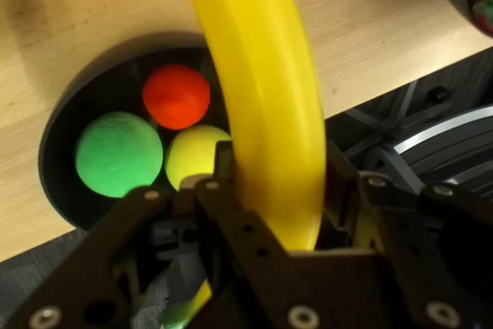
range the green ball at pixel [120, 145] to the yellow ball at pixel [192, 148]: 0.048 metres
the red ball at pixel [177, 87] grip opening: 0.043 metres
